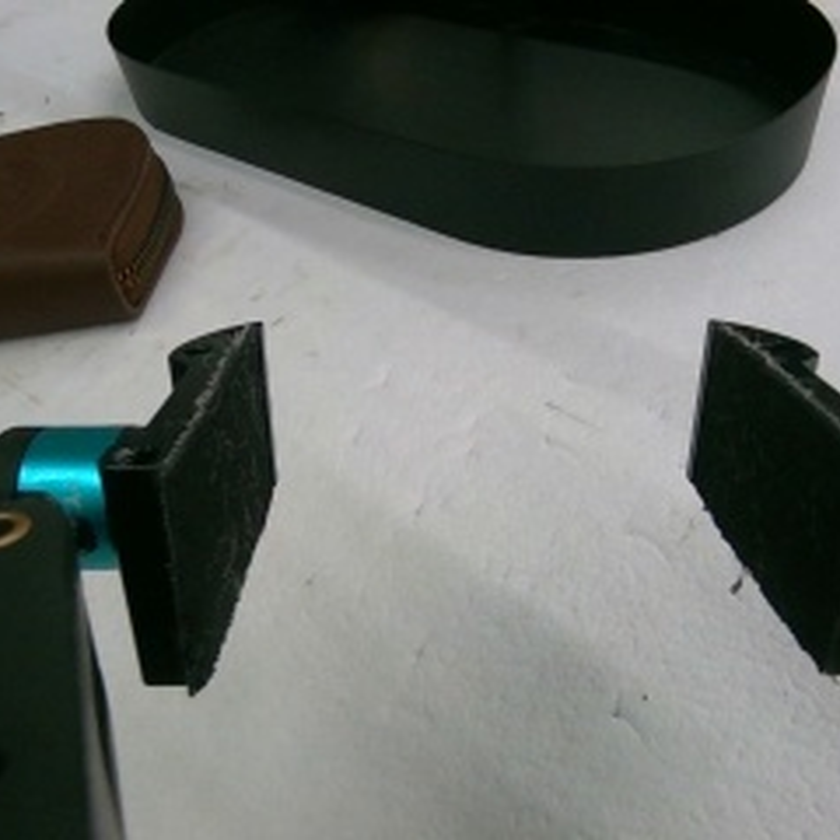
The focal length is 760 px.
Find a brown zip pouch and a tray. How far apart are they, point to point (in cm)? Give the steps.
Brown zip pouch: at (5, 239), depth ≈ 21.7 cm
Tray: at (554, 131), depth ≈ 27.2 cm
Offset across the image ≈ 17.5 cm
Depth offset = 27.2 - 21.7 = 5.5 cm
Distance = √(offset across the image² + depth offset²) = √(17.5² + 5.5²) = 18.3 cm
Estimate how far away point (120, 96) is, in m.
0.342
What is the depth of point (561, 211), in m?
0.212
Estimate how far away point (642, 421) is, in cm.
17.8
